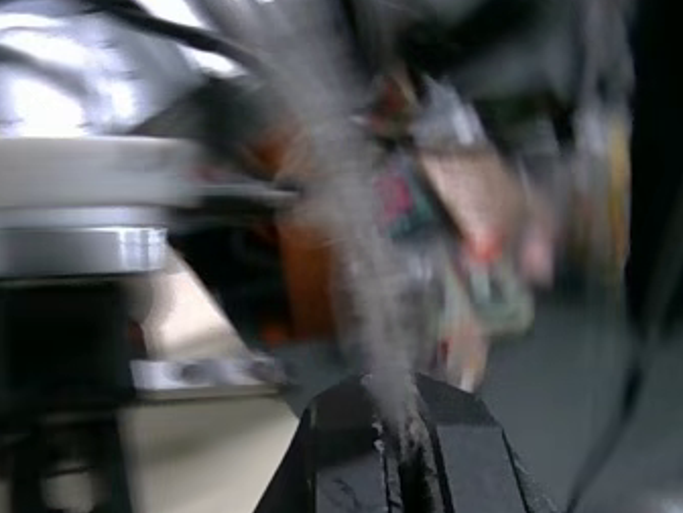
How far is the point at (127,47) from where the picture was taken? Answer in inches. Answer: 9.2
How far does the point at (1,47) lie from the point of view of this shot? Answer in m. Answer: 0.213
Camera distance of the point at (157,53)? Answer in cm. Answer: 23.8
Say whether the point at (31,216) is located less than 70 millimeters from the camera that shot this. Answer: No.
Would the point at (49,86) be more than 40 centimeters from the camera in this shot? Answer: No.
